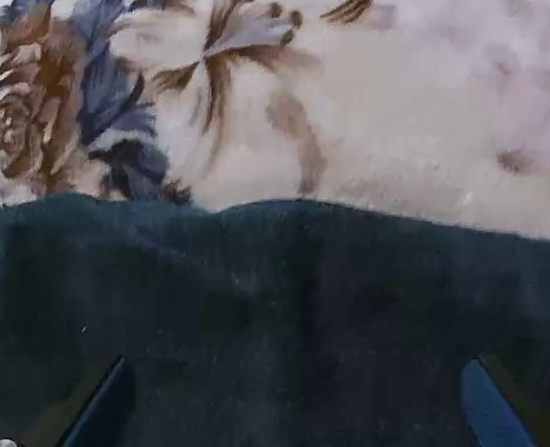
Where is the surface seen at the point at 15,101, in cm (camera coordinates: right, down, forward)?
(-15.4, -7.2, 22.4)

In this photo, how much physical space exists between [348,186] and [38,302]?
0.470 ft

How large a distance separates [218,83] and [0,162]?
0.139m

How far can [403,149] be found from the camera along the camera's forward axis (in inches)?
6.71

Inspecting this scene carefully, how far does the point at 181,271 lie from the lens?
169 millimetres

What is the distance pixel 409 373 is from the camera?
0.147m

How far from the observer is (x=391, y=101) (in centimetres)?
17.4

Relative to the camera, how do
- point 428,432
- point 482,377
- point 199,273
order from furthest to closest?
point 199,273 > point 428,432 > point 482,377

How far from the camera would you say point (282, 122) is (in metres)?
0.184

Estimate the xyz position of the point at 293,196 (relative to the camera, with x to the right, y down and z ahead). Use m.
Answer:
(0.008, -0.011, 0.178)

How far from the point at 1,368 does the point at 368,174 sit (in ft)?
0.618

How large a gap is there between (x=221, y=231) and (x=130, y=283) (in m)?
0.043

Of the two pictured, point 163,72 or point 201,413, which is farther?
point 163,72

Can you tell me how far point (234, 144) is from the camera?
18.7 centimetres

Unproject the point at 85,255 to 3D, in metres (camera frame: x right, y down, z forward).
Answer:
(-0.081, 0.013, 0.177)

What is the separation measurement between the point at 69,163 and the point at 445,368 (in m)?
0.196

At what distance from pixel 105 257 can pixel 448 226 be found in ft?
0.452

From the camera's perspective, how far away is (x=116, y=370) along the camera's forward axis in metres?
0.099

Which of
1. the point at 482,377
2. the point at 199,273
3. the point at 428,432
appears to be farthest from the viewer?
the point at 199,273

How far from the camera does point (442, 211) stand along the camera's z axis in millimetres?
163

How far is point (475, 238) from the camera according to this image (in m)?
0.155

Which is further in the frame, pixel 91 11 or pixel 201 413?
pixel 91 11

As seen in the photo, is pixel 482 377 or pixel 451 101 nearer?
pixel 482 377
